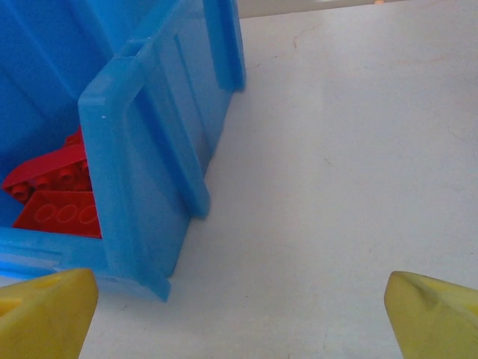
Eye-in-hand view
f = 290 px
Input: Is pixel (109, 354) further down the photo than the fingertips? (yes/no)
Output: Yes
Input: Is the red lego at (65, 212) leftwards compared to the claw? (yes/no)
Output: Yes
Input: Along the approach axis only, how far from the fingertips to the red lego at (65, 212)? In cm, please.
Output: 8.3 cm
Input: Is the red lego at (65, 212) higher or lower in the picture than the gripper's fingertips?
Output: Higher
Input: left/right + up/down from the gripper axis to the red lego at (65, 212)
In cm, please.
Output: Left by 10.9 cm, down by 2.8 cm
